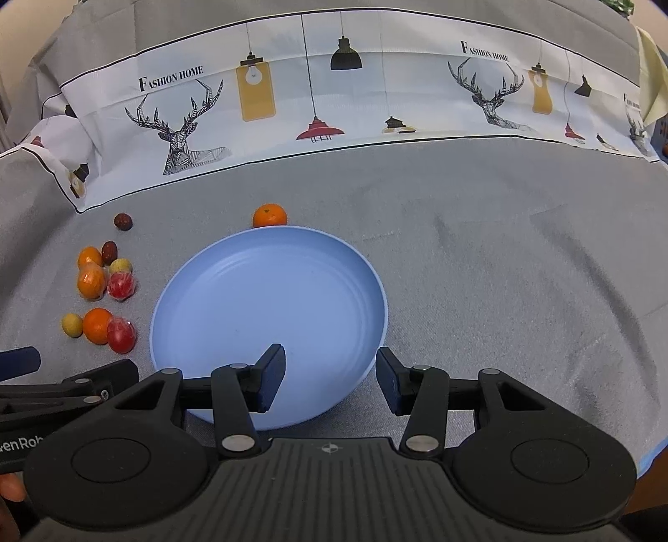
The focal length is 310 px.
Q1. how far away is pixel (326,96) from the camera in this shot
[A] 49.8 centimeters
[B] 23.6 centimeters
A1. [A]

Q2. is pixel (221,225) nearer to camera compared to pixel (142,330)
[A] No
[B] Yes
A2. [A]

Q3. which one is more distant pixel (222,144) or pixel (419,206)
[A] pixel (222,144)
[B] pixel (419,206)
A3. [A]

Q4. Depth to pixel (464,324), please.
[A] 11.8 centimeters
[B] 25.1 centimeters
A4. [B]

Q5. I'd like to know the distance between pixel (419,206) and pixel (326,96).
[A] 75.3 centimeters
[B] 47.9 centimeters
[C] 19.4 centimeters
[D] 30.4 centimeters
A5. [D]

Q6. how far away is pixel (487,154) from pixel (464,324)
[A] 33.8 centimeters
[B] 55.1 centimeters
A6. [A]

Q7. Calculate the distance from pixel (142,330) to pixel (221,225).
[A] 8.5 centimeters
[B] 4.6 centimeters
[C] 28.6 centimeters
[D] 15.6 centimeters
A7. [D]

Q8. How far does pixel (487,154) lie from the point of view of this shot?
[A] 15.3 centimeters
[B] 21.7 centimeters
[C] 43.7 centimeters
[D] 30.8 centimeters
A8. [C]

